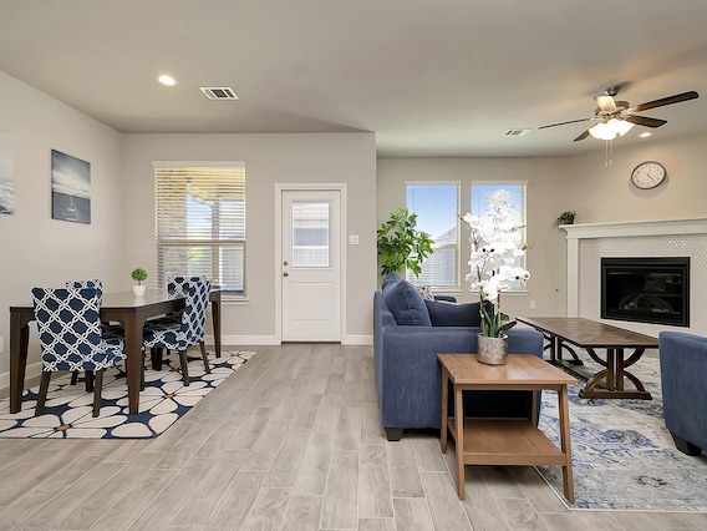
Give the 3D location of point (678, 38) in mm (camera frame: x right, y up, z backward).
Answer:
(2350, 1640, -2595)

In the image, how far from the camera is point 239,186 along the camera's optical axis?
475 cm

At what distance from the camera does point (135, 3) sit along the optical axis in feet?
7.55

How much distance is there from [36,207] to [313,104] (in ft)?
9.32

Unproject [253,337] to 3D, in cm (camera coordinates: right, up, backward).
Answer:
(-129, -92, -471)

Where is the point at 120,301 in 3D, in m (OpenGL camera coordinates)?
(-1.85, -0.28, -2.92)

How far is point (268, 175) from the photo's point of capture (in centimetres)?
471

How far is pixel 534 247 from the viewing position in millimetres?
5897

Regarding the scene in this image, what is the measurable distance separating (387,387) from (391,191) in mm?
4294

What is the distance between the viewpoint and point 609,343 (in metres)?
2.73

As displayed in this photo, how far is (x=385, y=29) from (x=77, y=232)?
3.77 m

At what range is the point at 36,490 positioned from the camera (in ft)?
5.69

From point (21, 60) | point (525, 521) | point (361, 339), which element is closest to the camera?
point (525, 521)

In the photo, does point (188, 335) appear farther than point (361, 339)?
No

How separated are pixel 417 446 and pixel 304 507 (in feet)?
2.60

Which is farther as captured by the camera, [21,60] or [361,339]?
[361,339]

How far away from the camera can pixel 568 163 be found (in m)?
5.76

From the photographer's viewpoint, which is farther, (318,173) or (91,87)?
(318,173)

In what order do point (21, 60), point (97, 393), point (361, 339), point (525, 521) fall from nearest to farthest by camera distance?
1. point (525, 521)
2. point (97, 393)
3. point (21, 60)
4. point (361, 339)

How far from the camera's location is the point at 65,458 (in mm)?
2026

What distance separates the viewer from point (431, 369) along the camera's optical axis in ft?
6.97

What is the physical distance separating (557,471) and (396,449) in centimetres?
83

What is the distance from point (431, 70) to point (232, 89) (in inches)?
72.7
